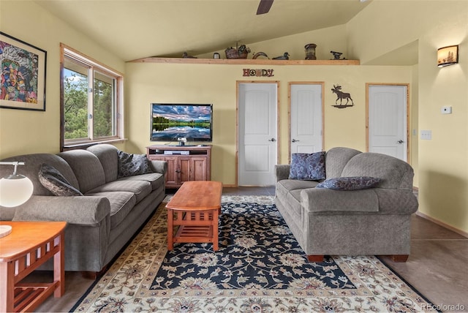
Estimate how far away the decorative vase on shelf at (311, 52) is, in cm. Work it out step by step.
Endpoints: (310, 43), (310, 60)
Actual size ≈ 34.0 cm
Size in the image = 60 - 43 = 17 px
Focal length ≈ 280 px
Depth = focal length · actual size / size in the image = 280 · 34.0 / 17 = 560.0 cm
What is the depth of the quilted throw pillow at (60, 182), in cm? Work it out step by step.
Endpoints: (42, 164), (76, 196)
Actual size ≈ 36.7 cm
Size in the image = √((76 - 42)² + (196 - 164)²) = 47 px
Depth = focal length · actual size / size in the image = 280 · 36.7 / 47 = 218.6 cm
